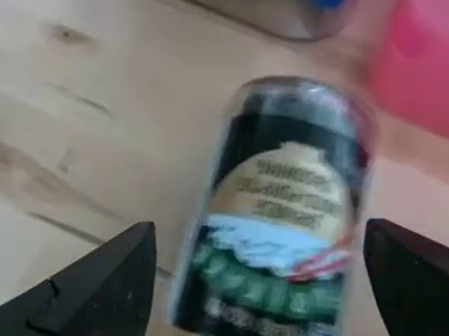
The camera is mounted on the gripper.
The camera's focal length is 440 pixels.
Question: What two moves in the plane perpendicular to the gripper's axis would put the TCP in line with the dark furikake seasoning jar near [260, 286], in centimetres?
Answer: left by 0.1 and down by 2.1

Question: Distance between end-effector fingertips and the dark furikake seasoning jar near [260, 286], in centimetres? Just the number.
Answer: 2.6

